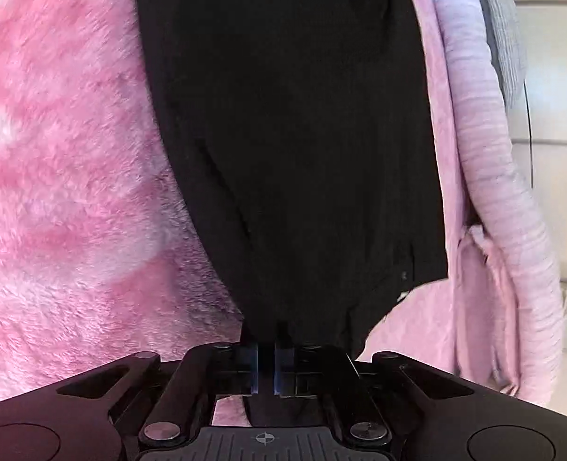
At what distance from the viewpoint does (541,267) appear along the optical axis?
1.820 feet

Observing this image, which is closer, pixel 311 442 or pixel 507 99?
pixel 311 442

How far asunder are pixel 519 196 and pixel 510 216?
4.5 cm

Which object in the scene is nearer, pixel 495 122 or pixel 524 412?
pixel 524 412

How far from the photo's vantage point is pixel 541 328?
55.0cm

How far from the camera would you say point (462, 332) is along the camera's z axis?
26.91 inches

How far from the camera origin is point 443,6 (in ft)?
1.827

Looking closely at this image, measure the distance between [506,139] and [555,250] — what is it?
0.257 m

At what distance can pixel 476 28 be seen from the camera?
0.540m

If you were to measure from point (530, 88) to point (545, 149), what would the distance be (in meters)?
0.330

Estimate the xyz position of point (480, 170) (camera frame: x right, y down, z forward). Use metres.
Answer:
(0.395, -0.120, 0.606)

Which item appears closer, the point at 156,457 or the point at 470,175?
the point at 156,457

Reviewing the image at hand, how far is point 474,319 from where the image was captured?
0.671 m

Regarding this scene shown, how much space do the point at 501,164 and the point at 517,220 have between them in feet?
0.374

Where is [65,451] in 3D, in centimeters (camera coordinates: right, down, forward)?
(-3.5, 3.7, 4.0)

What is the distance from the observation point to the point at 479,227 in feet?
2.101

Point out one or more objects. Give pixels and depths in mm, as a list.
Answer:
- rolled lilac ribbed quilt [495, 156]: 576 mm
- grey pillow [500, 25]: 578 mm

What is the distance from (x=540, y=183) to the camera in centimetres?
143.9
